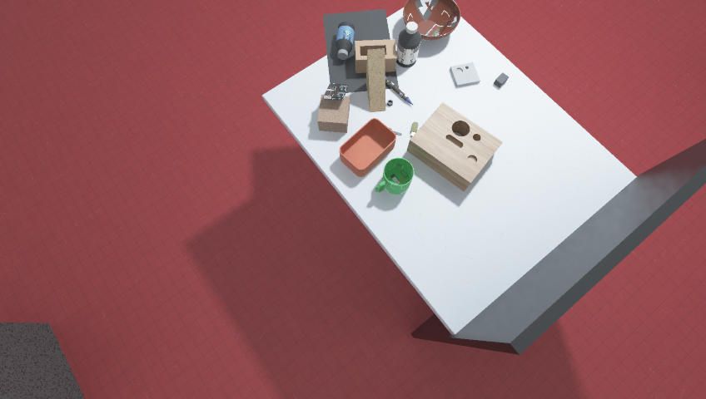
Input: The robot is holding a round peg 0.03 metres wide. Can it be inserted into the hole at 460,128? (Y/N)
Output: Y
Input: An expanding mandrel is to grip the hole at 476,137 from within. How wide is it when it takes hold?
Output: 0.02 metres
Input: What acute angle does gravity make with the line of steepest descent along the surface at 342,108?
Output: 90 deg
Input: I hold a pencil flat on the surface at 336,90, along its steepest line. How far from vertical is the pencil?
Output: 51 deg
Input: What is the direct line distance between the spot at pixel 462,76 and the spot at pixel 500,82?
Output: 0.11 metres
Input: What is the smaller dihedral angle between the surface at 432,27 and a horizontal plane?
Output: 1 deg
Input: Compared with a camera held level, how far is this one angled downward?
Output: 71 deg
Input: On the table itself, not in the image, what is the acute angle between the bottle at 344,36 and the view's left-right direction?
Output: 84 deg
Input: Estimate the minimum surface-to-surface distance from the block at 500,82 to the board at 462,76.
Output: 0.04 metres
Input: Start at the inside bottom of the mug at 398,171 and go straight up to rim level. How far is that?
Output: 0.06 metres
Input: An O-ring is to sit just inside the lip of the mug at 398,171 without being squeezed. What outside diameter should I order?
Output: 0.07 metres
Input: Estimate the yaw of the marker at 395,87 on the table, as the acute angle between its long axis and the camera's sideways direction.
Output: 49 deg
